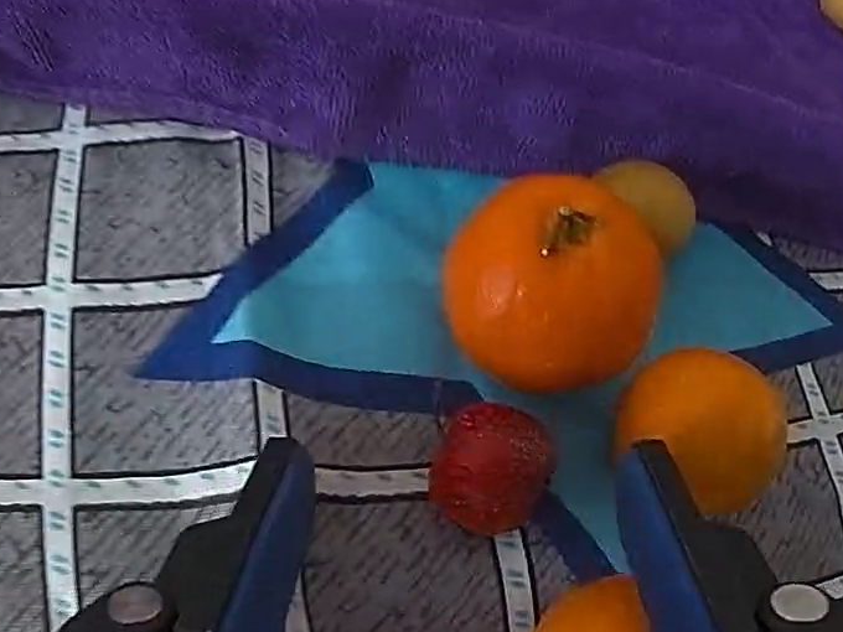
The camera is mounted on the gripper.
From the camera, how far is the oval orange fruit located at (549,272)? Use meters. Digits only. 0.13
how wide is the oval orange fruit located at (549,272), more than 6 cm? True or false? False.
